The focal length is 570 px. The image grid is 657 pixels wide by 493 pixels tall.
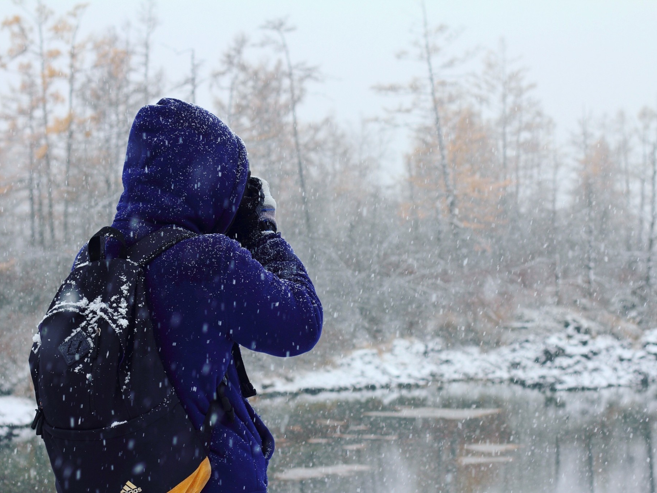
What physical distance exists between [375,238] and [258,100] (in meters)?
7.16

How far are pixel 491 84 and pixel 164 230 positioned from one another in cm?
2791

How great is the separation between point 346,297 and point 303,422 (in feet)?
20.7

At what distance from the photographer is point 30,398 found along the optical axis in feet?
35.1

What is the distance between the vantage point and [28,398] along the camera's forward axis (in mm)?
10675

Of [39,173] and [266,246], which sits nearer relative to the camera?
[266,246]

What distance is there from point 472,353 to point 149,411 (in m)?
14.0

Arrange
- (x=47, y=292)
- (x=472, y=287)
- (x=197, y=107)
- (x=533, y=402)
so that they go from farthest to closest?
(x=472, y=287)
(x=47, y=292)
(x=533, y=402)
(x=197, y=107)

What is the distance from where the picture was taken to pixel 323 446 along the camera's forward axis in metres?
8.33

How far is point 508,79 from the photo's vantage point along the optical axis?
27.0 metres

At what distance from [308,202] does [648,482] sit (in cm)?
1389

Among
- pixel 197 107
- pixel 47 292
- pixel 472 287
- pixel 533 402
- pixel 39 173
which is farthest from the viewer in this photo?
pixel 39 173

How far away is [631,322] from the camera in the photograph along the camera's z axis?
54.5 feet

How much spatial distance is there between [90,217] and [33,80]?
878 centimetres

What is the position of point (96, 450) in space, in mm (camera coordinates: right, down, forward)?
(-476, 417, 1156)

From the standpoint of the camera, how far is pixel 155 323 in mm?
1239

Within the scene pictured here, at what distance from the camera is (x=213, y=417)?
1.30 metres

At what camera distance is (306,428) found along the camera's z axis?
9.39 metres

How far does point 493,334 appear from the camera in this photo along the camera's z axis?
15.0 metres

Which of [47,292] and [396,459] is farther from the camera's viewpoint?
[47,292]

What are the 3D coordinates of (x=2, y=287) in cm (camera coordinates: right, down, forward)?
(-804, 102, 1388)

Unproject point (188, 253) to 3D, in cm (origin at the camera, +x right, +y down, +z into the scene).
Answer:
(-30, 1, 123)

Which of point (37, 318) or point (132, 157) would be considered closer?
point (132, 157)
